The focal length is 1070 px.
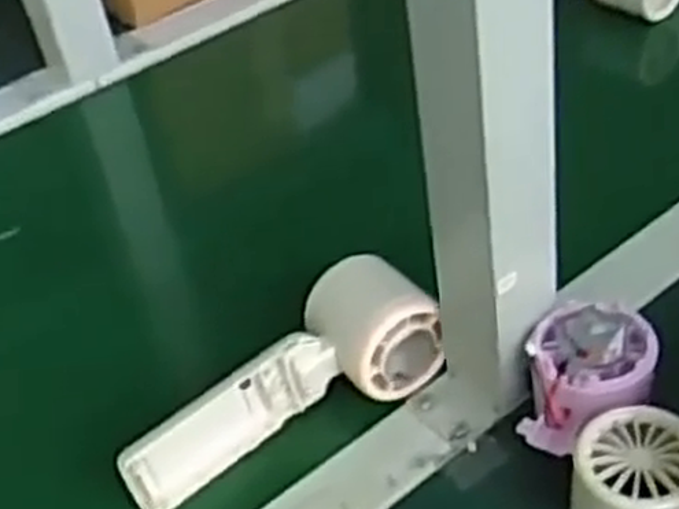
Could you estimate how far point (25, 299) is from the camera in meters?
0.847

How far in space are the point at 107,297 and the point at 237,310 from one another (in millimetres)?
128

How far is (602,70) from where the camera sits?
81.6 centimetres

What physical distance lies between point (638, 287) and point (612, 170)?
246 millimetres

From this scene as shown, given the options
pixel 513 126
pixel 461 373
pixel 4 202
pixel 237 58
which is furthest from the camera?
pixel 237 58

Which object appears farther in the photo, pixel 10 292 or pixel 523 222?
pixel 10 292

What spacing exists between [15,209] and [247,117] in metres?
0.206

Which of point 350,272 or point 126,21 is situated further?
point 126,21

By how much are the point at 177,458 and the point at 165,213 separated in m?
0.430

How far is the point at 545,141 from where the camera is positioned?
0.438 m

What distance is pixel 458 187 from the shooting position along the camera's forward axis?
444mm

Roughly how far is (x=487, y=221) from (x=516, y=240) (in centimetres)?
2.4

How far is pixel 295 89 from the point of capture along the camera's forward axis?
0.910 metres

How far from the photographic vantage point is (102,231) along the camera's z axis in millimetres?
863

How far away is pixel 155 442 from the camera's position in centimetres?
49.1

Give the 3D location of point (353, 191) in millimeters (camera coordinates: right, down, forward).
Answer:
(13, -55, 932)

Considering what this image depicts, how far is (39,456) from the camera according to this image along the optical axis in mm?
876

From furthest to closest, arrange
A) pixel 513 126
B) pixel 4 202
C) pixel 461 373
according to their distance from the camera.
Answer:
1. pixel 4 202
2. pixel 461 373
3. pixel 513 126

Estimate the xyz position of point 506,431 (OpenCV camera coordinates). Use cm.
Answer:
(7.8, 8.2, 49.3)

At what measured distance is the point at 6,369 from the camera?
0.853 m

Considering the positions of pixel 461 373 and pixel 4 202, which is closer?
pixel 461 373

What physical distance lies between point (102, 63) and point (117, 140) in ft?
0.207

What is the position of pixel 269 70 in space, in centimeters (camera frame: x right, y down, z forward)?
(-5.7, -15.3, 90.6)
